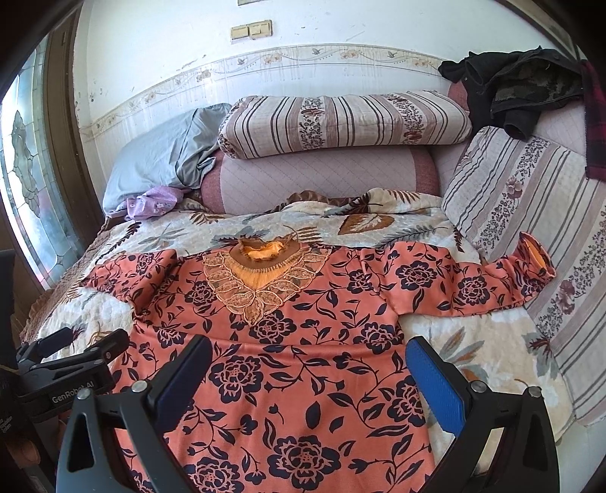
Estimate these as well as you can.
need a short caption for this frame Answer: Floral dress laid out on a bed
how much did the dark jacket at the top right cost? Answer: I can't tell what the jacket cost from a photo.
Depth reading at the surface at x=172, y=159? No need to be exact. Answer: Depth: 0.67 m.
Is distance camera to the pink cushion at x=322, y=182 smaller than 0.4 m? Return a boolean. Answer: false
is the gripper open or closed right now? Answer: The gripper is open, with a wide gap between its jaws.
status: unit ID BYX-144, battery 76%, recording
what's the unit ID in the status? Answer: The unit ID is BYX-144.
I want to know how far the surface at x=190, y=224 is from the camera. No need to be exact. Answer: That's 0.66 m.
